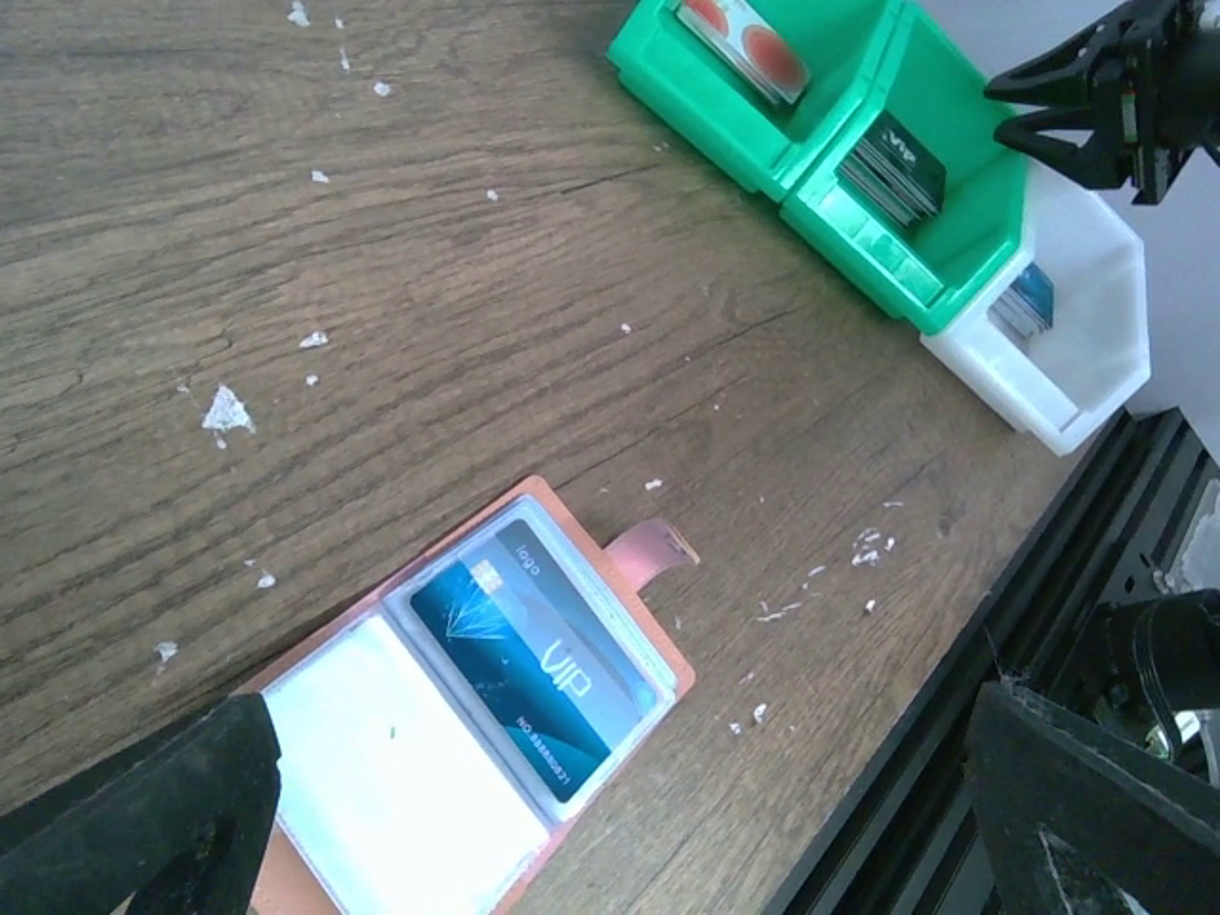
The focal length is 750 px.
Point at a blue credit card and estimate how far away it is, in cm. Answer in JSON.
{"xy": [502, 609], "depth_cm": 25.9}
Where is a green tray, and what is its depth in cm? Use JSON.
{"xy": [925, 275], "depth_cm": 42.2}
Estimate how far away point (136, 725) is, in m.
0.205
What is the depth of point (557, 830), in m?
0.244
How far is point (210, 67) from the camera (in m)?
0.291
